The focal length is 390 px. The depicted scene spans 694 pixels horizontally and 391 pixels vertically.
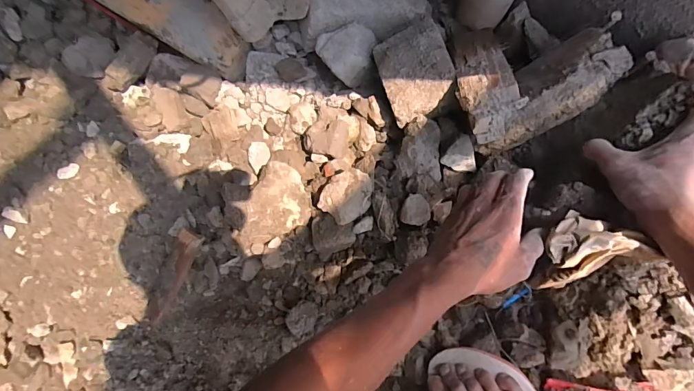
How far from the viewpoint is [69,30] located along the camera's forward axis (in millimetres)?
767

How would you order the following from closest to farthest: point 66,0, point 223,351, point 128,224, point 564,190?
point 564,190
point 223,351
point 128,224
point 66,0

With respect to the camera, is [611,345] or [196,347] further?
[196,347]

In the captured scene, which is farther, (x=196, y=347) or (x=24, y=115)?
(x=24, y=115)

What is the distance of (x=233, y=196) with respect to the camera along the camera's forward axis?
535 millimetres

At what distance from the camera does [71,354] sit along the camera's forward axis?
2.128ft

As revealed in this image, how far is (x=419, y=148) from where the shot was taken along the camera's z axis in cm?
55.1

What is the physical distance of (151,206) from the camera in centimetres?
63.6

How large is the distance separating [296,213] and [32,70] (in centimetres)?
62.8

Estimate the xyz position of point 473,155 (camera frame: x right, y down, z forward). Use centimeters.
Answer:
(16.9, -5.3, 52.7)

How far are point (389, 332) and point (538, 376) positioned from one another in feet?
1.001

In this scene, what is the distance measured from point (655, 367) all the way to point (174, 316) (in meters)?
0.642

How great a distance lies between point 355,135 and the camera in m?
0.617

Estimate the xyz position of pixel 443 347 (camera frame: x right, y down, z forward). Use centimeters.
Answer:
(12.2, 19.2, 49.9)

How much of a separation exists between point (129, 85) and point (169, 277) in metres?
0.381

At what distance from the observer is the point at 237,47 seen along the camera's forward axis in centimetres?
69.0

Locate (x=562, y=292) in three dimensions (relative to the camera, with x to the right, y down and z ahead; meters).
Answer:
(0.247, 0.111, 0.451)

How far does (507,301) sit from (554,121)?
22.6 centimetres

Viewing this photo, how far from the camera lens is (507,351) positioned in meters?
0.471

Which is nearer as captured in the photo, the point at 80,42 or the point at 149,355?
the point at 149,355

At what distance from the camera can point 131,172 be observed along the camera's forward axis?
0.656 m

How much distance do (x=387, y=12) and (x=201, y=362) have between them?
2.043 feet

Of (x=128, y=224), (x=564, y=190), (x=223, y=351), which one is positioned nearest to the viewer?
(x=564, y=190)
